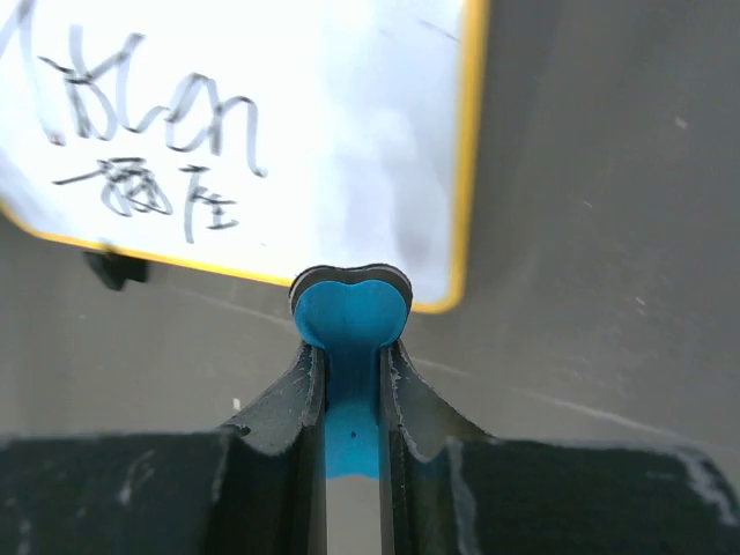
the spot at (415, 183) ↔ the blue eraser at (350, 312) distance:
0.072 meters
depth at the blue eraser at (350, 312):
0.129 meters
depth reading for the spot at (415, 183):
0.178 meters
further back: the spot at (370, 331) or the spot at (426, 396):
The spot at (370, 331)
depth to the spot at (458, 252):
0.197 meters
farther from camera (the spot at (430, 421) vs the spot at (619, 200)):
The spot at (619, 200)
